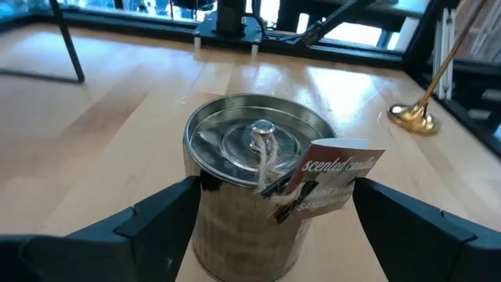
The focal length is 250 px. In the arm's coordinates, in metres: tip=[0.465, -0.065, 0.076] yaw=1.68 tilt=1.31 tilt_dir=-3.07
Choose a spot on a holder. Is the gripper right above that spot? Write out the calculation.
Holder: at (254, 195)
Where the gripper would land: (276, 187)
Offset right in the image ≈ -0.010 m
Offset up in the image ≈ -0.011 m
Image right, in the arm's axes = (cos(yaw), sin(yaw)) = (cos(1.68), sin(1.68)) = (-0.109, 0.994)
Image up, in the arm's axes = (-sin(yaw), cos(yaw)) = (-0.994, -0.109)
Move = offset right × image right + offset up × image up = -0.010 × (-0.109, 0.994) + (-0.011) × (-0.994, -0.109) = (0.012, -0.009) m
Goal = tip + move = (0.465, -0.065) + (0.012, -0.009) = (0.477, -0.074) m
Length of the move = √(0.012² + (-0.009)²) = 0.015 m
Lined up (within 0.02 m)? 0.015 < 0.02, so yes
